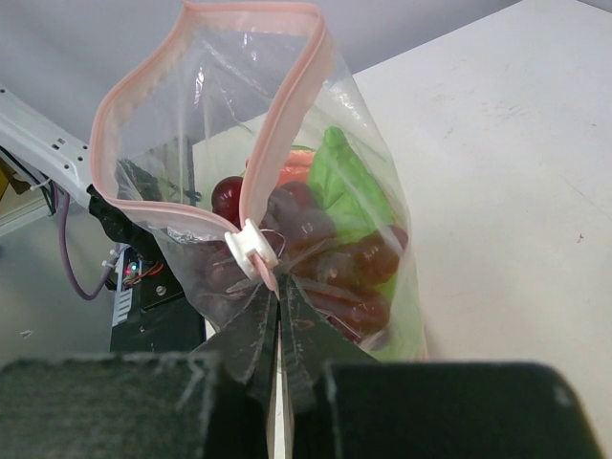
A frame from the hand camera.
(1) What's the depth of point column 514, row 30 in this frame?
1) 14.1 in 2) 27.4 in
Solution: 2
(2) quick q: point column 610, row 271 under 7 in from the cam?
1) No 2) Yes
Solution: 1
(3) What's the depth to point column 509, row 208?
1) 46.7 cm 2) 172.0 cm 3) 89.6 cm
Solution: 1
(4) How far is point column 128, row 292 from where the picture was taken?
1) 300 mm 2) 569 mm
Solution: 2
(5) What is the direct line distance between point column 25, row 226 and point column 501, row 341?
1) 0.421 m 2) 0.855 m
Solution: 2
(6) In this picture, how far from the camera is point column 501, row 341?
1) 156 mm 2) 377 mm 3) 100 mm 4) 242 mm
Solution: 2
